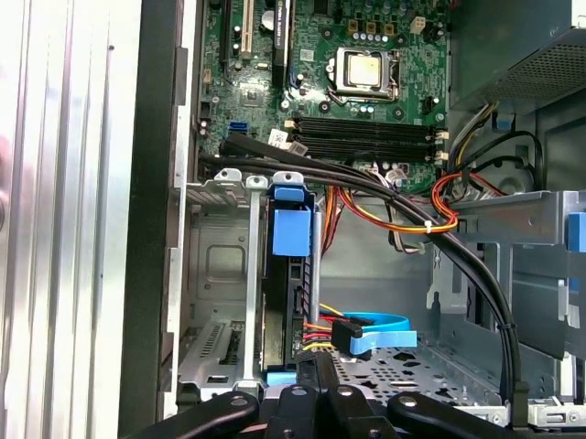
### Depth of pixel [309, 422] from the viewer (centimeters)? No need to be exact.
9

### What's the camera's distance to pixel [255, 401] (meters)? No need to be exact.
0.10

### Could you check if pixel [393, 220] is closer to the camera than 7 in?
No

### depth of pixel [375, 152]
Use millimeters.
350

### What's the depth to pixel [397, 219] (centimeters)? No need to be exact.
31

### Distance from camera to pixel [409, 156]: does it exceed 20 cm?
Yes

